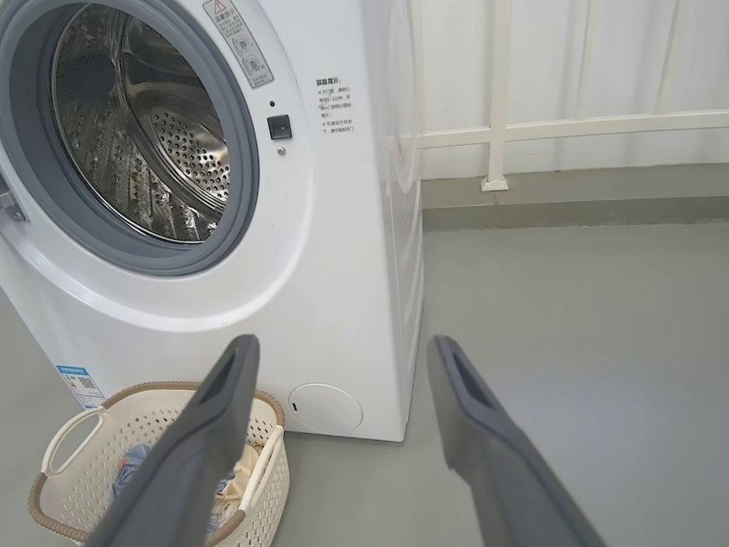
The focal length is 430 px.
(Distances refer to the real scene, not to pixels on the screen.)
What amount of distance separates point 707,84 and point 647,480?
971 mm

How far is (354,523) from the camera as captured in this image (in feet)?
1.717

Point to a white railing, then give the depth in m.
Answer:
(640, 124), 1.084 m

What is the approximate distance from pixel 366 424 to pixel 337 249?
27.1 cm

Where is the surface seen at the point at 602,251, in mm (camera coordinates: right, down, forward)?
(540, -50, 1014)

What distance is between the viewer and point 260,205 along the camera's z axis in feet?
1.478

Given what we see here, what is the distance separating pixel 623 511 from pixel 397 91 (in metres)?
0.549

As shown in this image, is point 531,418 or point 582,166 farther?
point 582,166

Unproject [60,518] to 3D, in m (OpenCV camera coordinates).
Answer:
(-0.359, 0.291, 0.461)

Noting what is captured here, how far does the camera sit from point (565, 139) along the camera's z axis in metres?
1.242

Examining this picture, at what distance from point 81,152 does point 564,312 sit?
84.8 cm

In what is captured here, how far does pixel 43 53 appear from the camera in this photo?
443mm

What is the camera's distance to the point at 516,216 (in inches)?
45.92

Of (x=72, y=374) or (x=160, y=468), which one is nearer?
(x=160, y=468)

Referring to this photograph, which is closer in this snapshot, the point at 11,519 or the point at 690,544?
the point at 690,544

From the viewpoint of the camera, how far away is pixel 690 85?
1.044 meters

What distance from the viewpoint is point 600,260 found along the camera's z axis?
0.983m

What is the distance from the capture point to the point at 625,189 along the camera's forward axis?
1.156m
